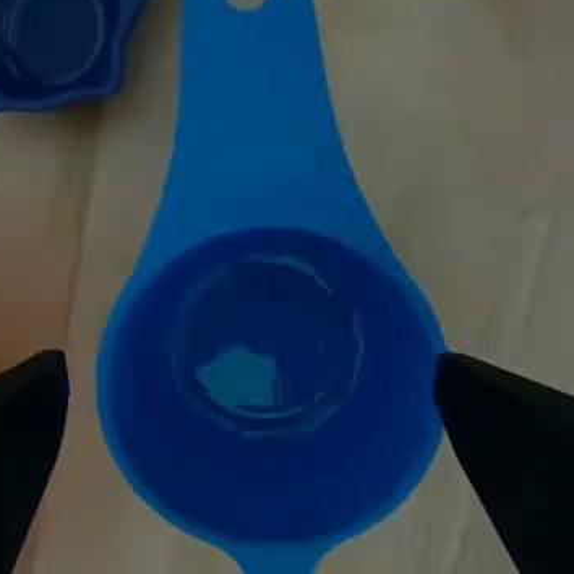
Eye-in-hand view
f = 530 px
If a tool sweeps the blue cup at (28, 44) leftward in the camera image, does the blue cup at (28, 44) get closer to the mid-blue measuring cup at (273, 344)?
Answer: No.
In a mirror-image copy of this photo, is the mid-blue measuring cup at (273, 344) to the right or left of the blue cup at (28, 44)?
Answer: Left.
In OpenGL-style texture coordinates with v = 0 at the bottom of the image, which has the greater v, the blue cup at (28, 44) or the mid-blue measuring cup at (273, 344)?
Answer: The blue cup.
